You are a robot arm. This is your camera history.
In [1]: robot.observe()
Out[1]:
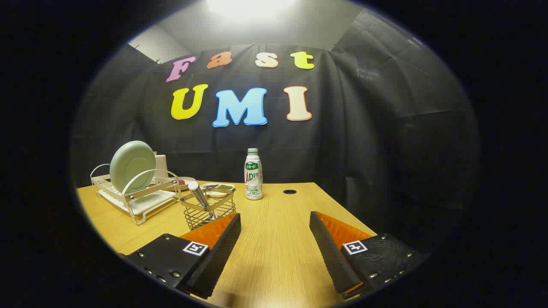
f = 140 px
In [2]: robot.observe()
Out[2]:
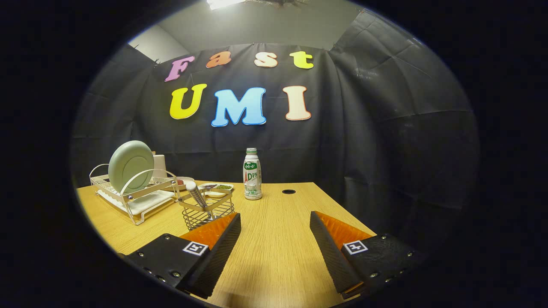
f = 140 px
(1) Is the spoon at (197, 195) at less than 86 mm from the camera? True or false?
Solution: False
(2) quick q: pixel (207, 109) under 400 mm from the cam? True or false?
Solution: False
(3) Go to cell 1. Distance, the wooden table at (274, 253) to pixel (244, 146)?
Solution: 740 mm
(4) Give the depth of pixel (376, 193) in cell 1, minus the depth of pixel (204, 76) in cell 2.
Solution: -225 mm
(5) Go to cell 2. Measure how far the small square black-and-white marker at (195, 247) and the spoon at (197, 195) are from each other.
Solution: 142 mm
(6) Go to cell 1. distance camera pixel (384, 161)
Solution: 553 mm
